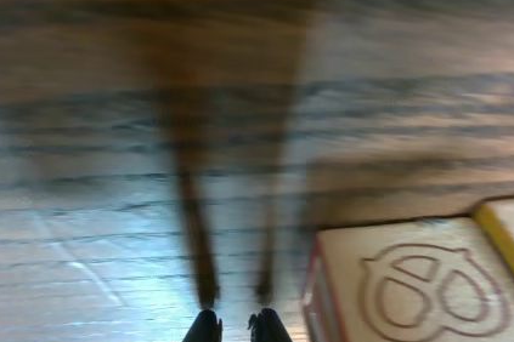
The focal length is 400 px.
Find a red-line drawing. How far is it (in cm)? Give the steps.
Position in the image: (448, 263)
Edge pixels: (360, 294), (502, 294)
Apparent size = 502 - 360 = 142 px
Actual size ≈ 2.3 cm
Depth = focal length · actual size / apparent size = 400 · 2.3 / 142 = 6.5 cm
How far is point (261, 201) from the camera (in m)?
0.07
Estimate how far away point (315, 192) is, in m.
0.07
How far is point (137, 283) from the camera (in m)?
0.08
